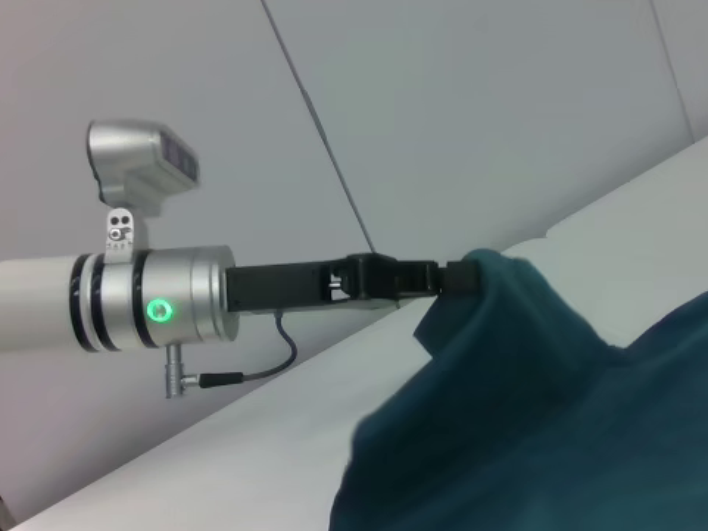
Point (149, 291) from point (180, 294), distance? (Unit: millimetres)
About 17 mm apart.

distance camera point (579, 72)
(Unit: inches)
Depth: 35.7 in.

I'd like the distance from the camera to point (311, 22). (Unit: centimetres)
That's 81.5 cm.

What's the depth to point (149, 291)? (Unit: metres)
The depth is 0.511 m.

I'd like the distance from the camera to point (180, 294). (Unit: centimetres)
About 51.1 cm.

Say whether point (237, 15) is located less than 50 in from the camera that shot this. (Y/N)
Y

